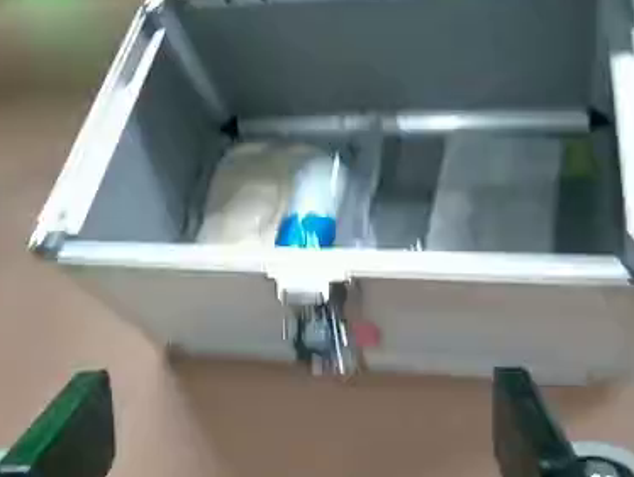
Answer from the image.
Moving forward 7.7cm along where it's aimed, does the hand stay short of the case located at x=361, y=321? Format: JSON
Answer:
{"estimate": true}
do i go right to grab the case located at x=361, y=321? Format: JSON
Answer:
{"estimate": true}
